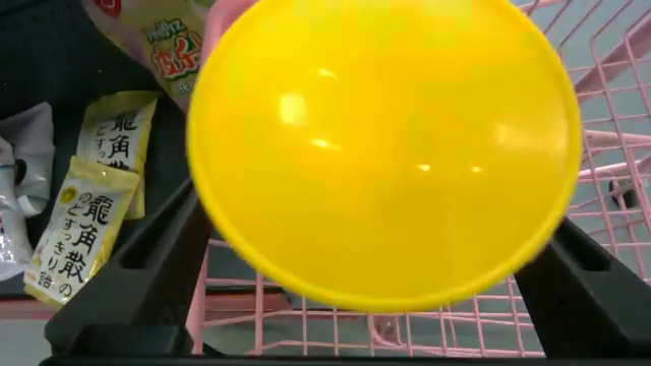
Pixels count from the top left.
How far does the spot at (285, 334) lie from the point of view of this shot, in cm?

About 86.8 centimeters.

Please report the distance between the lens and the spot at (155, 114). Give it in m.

About 0.478 meters.

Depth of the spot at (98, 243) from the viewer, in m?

About 0.420 meters.

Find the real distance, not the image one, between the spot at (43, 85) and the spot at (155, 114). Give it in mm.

About 168 millimeters.

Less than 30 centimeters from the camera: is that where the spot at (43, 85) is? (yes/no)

No.

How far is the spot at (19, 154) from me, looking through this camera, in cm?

About 49.1 centimeters.

